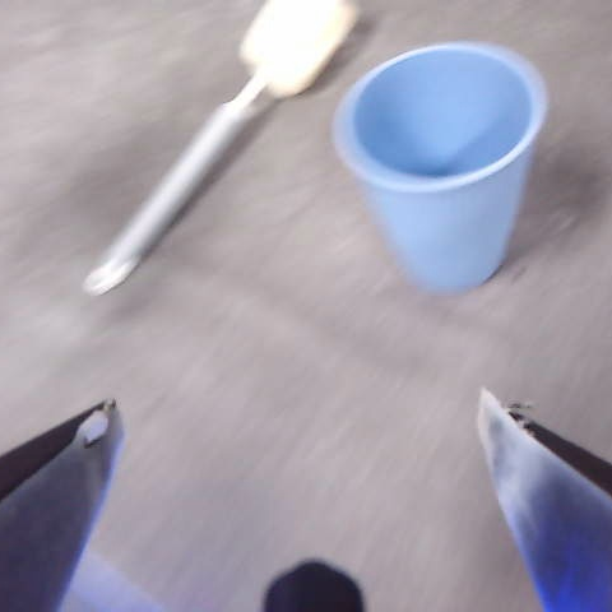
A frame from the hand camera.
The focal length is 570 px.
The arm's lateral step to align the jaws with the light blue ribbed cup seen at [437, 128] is 6.5 cm to the right.
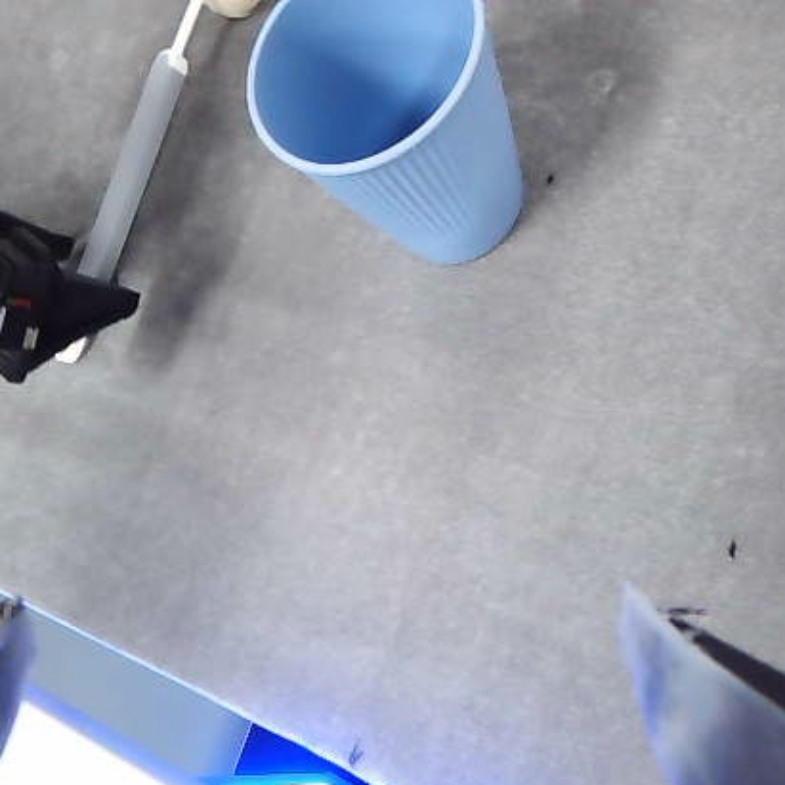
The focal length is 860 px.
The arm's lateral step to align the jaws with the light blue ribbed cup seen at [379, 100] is 1.8 cm to the right.
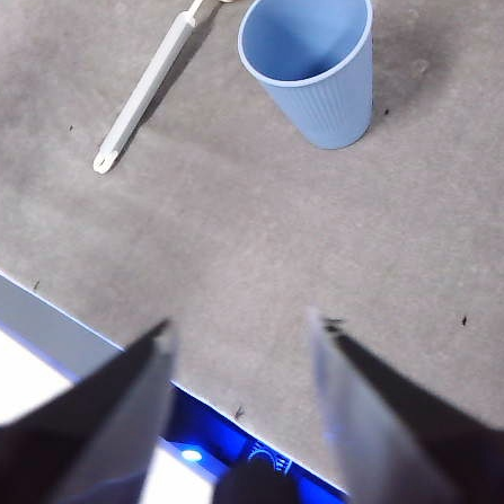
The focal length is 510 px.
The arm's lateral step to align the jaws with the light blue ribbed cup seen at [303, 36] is 4.2 cm to the right.
